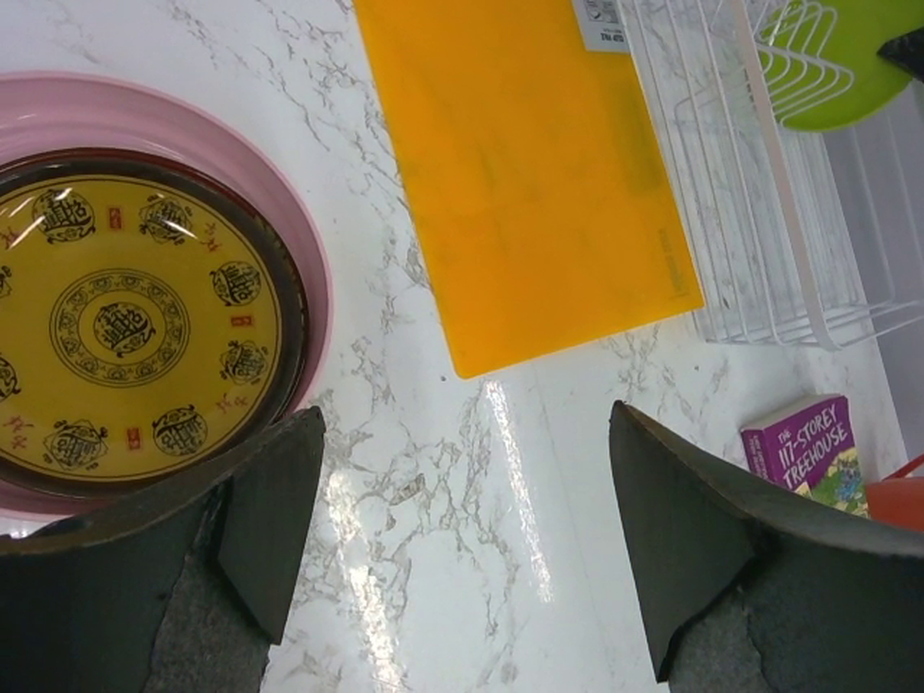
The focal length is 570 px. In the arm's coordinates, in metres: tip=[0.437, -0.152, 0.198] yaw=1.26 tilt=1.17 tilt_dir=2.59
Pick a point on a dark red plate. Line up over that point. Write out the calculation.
Dark red plate: at (288, 311)
Spot straight below the gripper: (299, 450)
Offset right in the picture ~ -0.016 m
Offset up in the picture ~ 0.068 m
Picture right, in the arm's axes = (cos(yaw), sin(yaw)) = (cos(1.26), sin(1.26)) = (0.306, 0.952)
Picture up, in the arm's axes = (-sin(yaw), cos(yaw)) = (-0.952, 0.306)
Move = offset right * picture right + offset up * picture up = -0.016 * (0.306, 0.952) + 0.068 * (-0.952, 0.306) = (-0.070, 0.006) m
Goal = tip + move = (0.437, -0.152) + (-0.070, 0.006) = (0.367, -0.146) m
Length of the move = sqrt((-0.070)**2 + 0.006**2) = 0.070 m
Lined up before the move (within 0.02 m)? 0.070 >= 0.02, so no
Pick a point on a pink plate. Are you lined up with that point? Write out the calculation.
Pink plate: at (311, 246)
Spot straight below the gripper: (299, 450)
Offset right in the picture ~ -0.007 m (measured parallel to the ground, though from here the point appears right of the landing spot)
Offset up in the picture ~ 0.105 m
Picture right, in the arm's axes = (cos(yaw), sin(yaw)) = (cos(1.26), sin(1.26)) = (0.306, 0.952)
Picture up, in the arm's axes = (-sin(yaw), cos(yaw)) = (-0.952, 0.306)
Move = offset right * picture right + offset up * picture up = -0.007 * (0.306, 0.952) + 0.105 * (-0.952, 0.306) = (-0.102, 0.025) m
Goal = tip + move = (0.437, -0.152) + (-0.102, 0.025) = (0.335, -0.127) m
Length of the move = sqrt((-0.102)**2 + 0.025**2) = 0.105 m
Lined up (within 0.02 m)? 0.105 >= 0.02, so no
